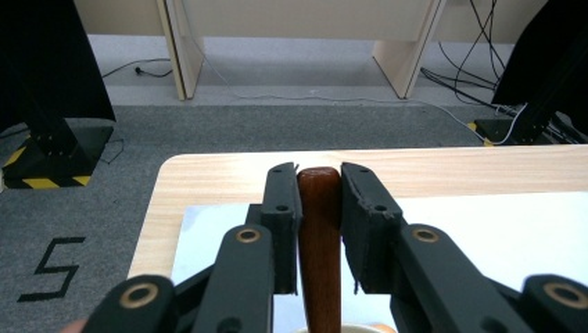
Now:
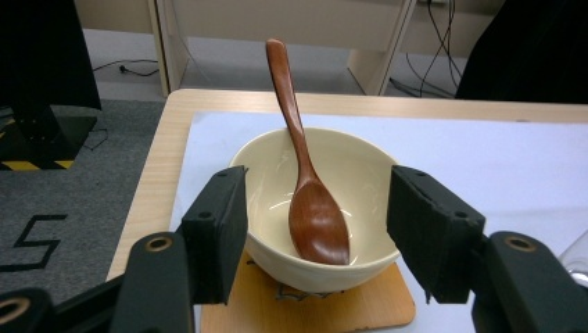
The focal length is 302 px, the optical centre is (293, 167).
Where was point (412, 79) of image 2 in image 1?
[446, 67]
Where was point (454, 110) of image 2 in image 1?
[516, 165]
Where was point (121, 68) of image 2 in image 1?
[136, 70]
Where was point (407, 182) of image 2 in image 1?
on the gripper
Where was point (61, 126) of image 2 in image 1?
[78, 139]
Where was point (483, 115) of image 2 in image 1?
[556, 171]
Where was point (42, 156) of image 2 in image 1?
[60, 172]
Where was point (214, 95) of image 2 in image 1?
[214, 162]
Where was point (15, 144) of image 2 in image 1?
[35, 161]
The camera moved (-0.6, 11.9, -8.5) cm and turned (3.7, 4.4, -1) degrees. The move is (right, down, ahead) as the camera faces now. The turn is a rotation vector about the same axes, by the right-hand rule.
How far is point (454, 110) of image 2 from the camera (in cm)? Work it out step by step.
Match in image 1: (516, 165)
Lens distortion: small
With the camera's turn undone = (516, 165) rotated by (-3.7, -4.4, 1) degrees = (482, 188)
Disparity in y = 188 - 110 = 78 px
Pixels from centre = 188 - 167 = 21 px
Depth = (focal length * move down - pixels from centre * move ahead) / disparity = (302 * 11.9 - 21 * (-8.5)) / 78 = (3593.8 - (-178.5)) / 78 = 3772.3 / 78 = 48.4 cm
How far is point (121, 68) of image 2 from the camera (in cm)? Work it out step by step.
Match in image 1: (136, 70)
Lens distortion: small
With the camera's turn undone = (136, 70) rotated by (-3.7, -4.4, 1) degrees = (110, 84)
Disparity in y = 84 - 68 = 16 px
Pixels from centre = 84 - 167 = -83 px
Depth = (focal length * move down - pixels from centre * move ahead) / disparity = (302 * 11.9 - (-83) * (-8.5)) / 16 = (3593.8 - 705.5) / 16 = 2888.3 / 16 = 180.5 cm
